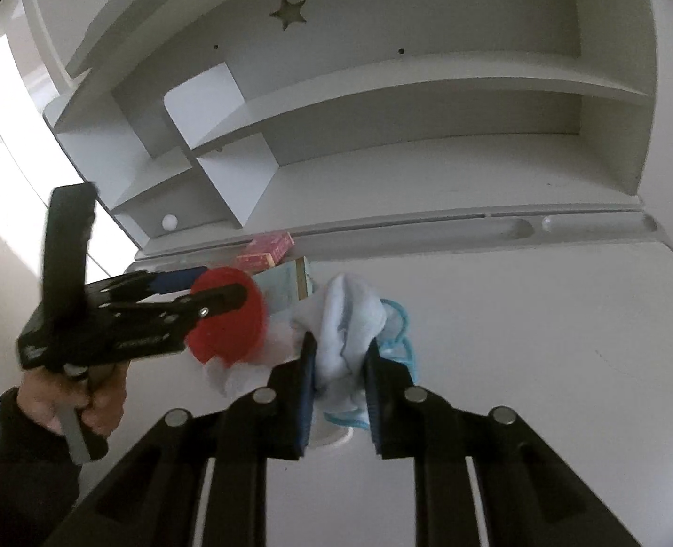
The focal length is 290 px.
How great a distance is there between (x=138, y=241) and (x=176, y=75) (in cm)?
29.1

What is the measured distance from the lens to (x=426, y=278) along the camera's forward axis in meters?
0.215

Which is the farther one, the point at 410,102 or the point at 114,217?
the point at 114,217

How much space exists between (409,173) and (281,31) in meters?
0.244

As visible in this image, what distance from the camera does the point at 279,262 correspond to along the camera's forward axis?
11.13 inches

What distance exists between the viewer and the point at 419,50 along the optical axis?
0.827 ft

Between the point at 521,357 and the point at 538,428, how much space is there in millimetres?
49

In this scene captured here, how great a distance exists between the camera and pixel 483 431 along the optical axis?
0.066 metres

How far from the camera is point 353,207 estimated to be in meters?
0.300

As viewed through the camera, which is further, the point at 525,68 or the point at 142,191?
the point at 142,191

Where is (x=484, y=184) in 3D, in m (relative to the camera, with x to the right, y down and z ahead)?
(0.152, -0.092, 0.259)

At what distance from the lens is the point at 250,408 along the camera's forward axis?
7.3cm

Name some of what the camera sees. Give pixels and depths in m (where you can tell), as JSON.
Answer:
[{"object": "white lid", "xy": [329, 436], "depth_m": 0.163}, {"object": "white desk", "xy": [549, 363], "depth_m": 0.140}, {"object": "blue hem", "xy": [411, 348]}]

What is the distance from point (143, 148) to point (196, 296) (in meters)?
0.450

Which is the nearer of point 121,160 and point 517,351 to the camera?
point 517,351

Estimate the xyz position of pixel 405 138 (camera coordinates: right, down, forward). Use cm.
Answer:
(9.3, -18.3, 35.4)

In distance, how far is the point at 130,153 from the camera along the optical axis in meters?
0.391

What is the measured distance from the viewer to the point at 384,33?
244mm
